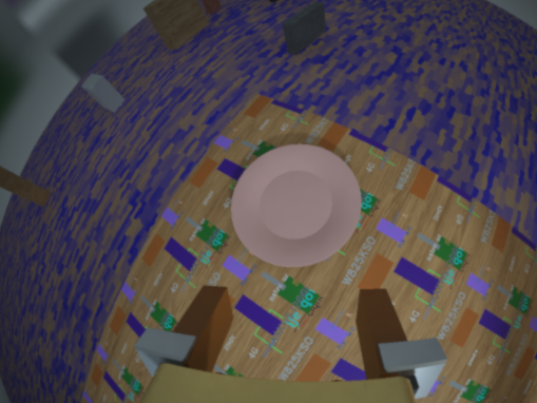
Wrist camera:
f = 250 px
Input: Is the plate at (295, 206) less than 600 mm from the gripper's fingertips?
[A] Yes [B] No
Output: A
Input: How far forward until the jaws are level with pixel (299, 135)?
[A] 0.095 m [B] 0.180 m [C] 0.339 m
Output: C
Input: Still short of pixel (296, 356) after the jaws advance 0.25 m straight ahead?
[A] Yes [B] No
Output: B
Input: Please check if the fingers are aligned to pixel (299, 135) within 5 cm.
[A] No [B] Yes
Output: A
